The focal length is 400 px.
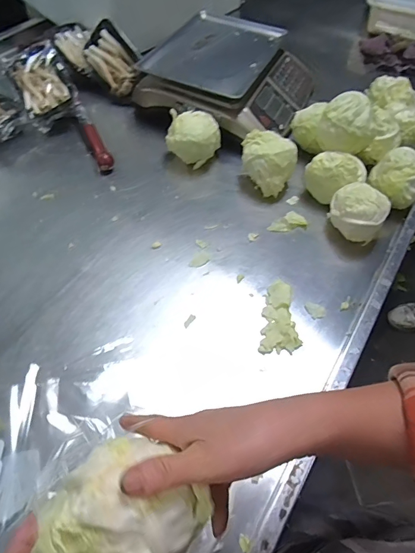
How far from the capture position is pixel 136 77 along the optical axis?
0.90 metres

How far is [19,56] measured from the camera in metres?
0.87

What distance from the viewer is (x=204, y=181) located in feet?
2.66

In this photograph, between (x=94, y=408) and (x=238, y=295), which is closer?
(x=94, y=408)

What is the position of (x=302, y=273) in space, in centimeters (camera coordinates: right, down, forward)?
(16.3, -0.5, 69.2)

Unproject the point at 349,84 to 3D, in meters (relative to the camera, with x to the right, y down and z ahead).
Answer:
(0.392, -0.530, 1.113)

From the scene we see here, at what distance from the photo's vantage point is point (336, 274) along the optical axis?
69.5cm

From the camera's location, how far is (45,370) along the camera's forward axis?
568 mm

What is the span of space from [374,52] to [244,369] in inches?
37.99

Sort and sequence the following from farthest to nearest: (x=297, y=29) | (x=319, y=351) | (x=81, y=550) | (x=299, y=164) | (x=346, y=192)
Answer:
(x=297, y=29)
(x=299, y=164)
(x=346, y=192)
(x=319, y=351)
(x=81, y=550)

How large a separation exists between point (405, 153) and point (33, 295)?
696mm

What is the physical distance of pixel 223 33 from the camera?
0.96 metres

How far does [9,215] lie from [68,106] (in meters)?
0.28

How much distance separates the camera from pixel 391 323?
1.51m

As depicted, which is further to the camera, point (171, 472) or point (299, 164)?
point (299, 164)

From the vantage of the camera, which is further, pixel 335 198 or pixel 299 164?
pixel 299 164

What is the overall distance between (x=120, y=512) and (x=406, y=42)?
1256mm

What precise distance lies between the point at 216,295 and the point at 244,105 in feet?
1.40

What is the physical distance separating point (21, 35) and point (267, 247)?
0.92m

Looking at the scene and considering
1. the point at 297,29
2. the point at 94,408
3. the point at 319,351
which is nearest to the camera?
the point at 94,408

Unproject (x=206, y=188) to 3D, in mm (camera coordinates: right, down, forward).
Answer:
(-2, -175, 799)

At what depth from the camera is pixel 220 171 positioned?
2.740ft

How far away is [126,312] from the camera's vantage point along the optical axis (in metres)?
0.64
